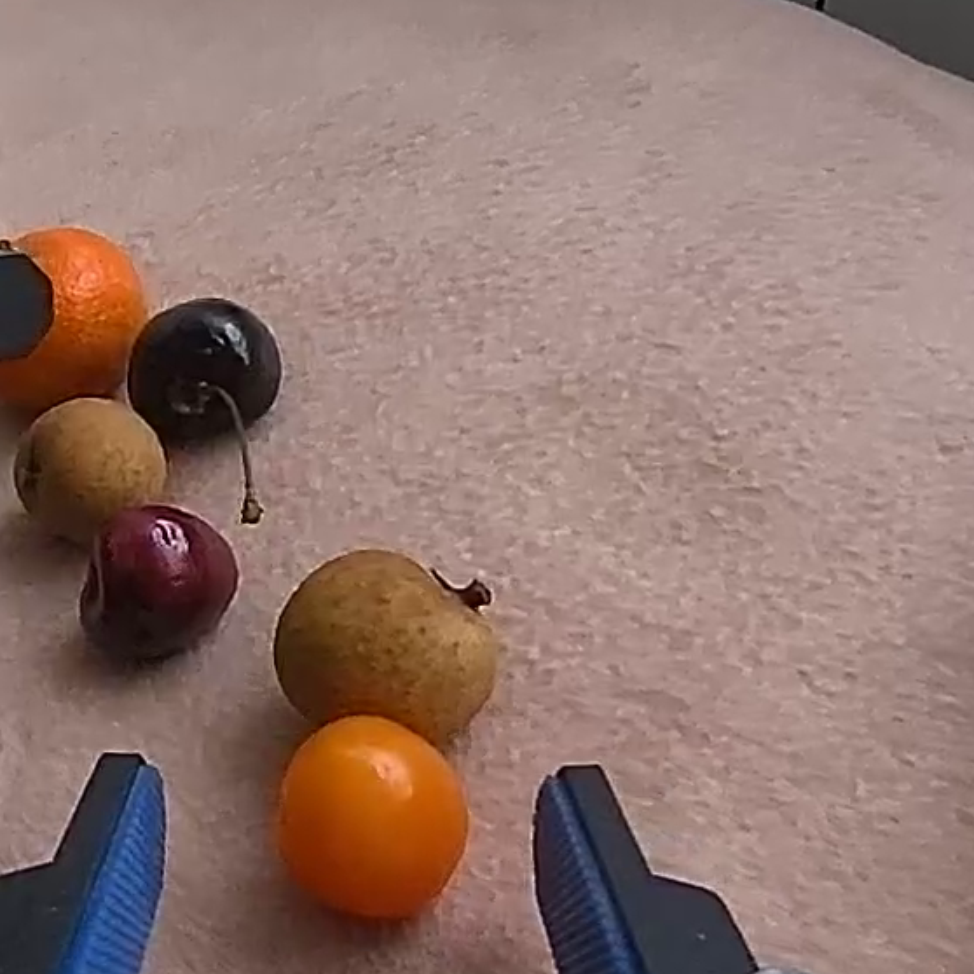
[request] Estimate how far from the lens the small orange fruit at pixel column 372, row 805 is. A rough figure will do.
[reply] 5in
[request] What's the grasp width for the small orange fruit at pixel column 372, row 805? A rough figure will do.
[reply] 1in
